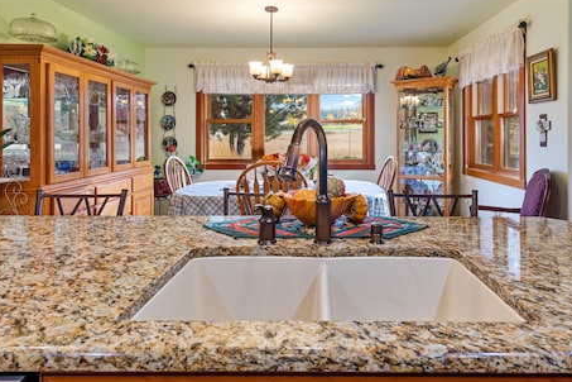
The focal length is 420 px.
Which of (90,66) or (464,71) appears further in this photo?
(464,71)

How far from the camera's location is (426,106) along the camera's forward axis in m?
4.67

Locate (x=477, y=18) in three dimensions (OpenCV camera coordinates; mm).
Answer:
(1846, -1655, 3801)

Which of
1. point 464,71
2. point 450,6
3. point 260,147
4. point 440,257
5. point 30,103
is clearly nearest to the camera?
point 440,257

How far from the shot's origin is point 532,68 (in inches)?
122

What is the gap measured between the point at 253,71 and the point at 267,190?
154cm

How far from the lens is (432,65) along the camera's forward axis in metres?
5.05

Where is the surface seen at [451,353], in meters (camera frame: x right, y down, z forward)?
(0.23, 0.22, 0.57)

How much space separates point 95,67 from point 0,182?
1239 millimetres

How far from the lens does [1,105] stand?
2.92 m

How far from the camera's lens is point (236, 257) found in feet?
3.77

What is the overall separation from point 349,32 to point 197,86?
80.0 inches

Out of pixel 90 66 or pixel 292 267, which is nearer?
pixel 292 267

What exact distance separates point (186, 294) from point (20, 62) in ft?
8.60

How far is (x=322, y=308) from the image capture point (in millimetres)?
1058

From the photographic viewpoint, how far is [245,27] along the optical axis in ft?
13.9

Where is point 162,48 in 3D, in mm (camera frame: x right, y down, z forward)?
(-1553, -1804, 5325)

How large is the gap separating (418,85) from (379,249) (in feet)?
12.8

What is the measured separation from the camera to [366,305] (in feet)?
3.66

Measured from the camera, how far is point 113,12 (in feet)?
12.6

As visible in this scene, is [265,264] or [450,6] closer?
[265,264]

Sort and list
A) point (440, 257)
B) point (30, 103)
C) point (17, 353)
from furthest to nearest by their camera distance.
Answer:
point (30, 103)
point (440, 257)
point (17, 353)

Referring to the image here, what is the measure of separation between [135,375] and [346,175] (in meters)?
4.81
